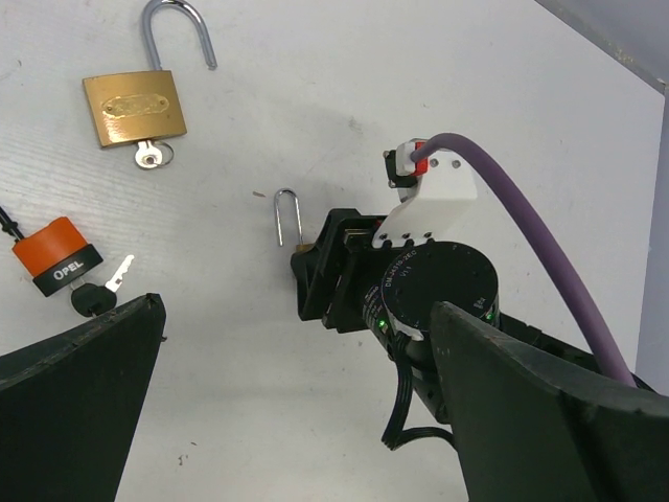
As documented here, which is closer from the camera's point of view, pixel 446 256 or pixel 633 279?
pixel 446 256

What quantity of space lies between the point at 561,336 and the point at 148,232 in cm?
57.8

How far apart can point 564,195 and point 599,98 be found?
0.569 feet

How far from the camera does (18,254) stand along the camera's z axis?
0.297 metres

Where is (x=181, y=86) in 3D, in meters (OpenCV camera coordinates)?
(-0.128, -0.137, 0.370)

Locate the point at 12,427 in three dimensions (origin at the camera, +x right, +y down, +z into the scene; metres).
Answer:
(-0.056, 0.030, 0.074)

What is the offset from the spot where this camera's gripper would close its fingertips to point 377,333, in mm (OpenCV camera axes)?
(42, 37, 161)

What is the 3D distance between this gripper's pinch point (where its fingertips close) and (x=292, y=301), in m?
0.281

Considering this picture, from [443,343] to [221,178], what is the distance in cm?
29.9

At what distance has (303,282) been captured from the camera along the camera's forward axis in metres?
0.391

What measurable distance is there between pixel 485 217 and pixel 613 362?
399mm

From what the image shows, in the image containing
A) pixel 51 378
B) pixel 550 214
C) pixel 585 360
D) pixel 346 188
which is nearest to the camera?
pixel 51 378

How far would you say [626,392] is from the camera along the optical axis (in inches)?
3.09

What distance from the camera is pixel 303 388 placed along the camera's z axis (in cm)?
43.5

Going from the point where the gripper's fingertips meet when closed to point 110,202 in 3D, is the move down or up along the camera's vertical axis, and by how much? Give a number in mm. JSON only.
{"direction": "up", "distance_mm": 57}

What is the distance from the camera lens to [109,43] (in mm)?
341

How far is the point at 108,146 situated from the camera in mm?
335

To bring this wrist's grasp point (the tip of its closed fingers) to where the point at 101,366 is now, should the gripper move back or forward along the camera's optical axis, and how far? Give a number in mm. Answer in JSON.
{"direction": "back", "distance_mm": 43}

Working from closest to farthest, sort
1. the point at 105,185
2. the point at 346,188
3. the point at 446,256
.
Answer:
1. the point at 446,256
2. the point at 105,185
3. the point at 346,188

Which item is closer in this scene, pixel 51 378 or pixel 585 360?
pixel 51 378

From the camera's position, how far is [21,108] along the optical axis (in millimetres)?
310

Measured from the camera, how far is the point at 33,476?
3.14 inches

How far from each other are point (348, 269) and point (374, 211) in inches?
6.77

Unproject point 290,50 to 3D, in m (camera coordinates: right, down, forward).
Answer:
(-0.042, -0.188, 0.424)

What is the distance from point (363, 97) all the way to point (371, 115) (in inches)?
0.78

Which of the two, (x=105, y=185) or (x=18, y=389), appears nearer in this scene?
(x=18, y=389)

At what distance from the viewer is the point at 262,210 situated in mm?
411
